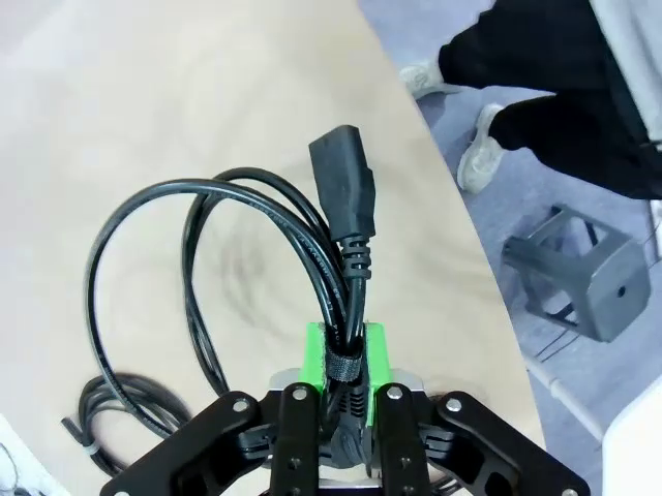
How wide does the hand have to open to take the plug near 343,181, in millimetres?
~23 millimetres

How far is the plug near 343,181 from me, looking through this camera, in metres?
~0.145 metres

